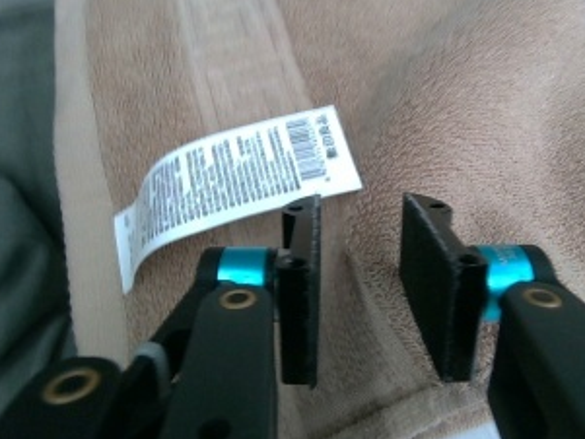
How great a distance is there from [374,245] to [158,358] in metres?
0.088

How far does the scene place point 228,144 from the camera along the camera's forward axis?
0.545 feet

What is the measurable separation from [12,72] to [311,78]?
0.245m

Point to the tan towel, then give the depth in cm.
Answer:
(529, 107), 16.1 cm

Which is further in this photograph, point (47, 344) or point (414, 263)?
point (47, 344)

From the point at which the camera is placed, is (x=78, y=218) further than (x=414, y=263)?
Yes

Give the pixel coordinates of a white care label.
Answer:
(238, 181)

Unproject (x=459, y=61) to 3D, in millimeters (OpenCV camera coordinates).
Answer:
(69, -65, 169)

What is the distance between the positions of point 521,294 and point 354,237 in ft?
0.241

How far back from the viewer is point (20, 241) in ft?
0.874

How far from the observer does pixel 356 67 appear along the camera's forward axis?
18.0 centimetres

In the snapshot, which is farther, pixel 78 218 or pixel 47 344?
pixel 47 344

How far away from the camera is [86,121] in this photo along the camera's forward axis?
18.0cm

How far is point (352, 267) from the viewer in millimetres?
135

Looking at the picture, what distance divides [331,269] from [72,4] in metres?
0.185

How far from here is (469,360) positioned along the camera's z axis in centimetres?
7.9

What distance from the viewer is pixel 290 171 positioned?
0.525 feet

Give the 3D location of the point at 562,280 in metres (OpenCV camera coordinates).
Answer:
(0.086, 0.020, 0.129)

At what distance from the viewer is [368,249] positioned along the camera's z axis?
136 mm
